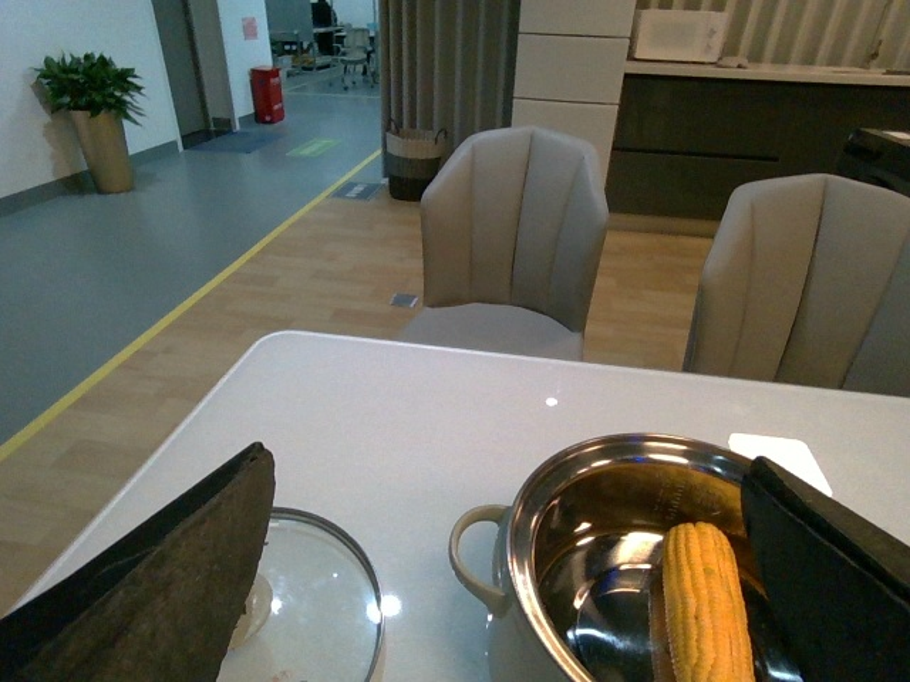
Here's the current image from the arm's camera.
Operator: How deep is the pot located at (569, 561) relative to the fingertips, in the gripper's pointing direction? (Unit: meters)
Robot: 0.212
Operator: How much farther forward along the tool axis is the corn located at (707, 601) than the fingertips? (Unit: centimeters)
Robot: 14.5
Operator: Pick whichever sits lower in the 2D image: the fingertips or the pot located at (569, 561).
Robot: the pot located at (569, 561)
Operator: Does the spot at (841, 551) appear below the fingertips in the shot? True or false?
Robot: true
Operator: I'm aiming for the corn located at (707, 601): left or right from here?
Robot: right
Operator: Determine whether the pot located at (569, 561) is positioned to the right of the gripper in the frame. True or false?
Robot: true
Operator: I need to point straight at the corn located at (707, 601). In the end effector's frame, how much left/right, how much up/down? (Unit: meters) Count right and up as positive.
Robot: 0.148, -0.239
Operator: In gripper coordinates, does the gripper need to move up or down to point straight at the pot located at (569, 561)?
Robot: down
